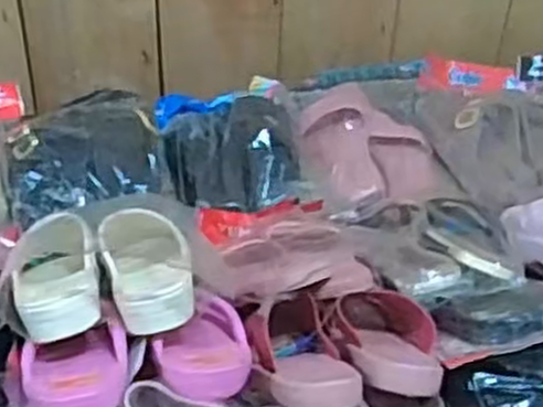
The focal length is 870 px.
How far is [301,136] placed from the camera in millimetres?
1212

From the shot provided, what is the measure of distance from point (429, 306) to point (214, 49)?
0.633 m

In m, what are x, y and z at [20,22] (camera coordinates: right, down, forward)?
(-0.366, -0.264, 1.291)

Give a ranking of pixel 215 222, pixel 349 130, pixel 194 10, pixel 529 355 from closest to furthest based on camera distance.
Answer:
pixel 529 355
pixel 215 222
pixel 349 130
pixel 194 10

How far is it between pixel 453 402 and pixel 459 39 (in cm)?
79.0

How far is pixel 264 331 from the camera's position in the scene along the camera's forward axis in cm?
83.0

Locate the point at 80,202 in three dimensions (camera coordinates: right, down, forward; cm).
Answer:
(-22.6, -0.1, 103.9)

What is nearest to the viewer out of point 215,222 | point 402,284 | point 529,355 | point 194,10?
point 529,355

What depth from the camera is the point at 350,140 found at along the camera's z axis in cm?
119.3

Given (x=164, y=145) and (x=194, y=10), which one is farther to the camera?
(x=194, y=10)

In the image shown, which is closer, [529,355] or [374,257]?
[529,355]

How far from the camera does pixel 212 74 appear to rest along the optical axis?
138.4 cm

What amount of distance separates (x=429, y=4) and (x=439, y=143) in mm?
291

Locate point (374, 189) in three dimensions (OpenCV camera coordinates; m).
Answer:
(0.135, -0.019, 1.143)

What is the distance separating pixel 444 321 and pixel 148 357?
0.293 m

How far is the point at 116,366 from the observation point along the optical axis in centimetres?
78.5

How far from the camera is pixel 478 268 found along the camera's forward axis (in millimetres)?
920

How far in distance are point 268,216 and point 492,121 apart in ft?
1.224

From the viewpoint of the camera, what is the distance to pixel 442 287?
915mm

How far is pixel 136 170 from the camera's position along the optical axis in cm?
105.7

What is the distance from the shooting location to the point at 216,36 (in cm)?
135.6

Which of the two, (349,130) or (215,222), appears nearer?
(215,222)

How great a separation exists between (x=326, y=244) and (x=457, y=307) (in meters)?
0.180
